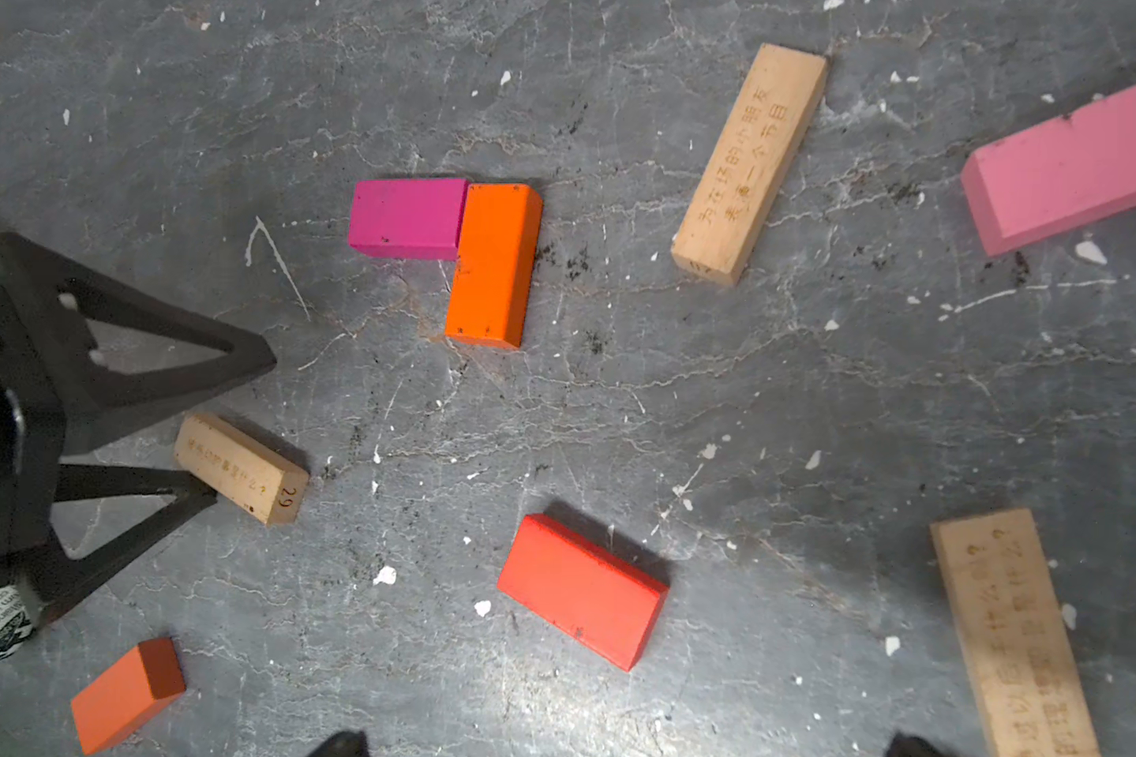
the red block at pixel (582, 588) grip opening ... 32 millimeters
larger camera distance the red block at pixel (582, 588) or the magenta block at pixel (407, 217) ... the magenta block
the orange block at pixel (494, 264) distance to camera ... 216 millimeters
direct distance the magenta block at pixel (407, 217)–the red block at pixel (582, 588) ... 167 millimeters
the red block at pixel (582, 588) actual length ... 61 millimeters
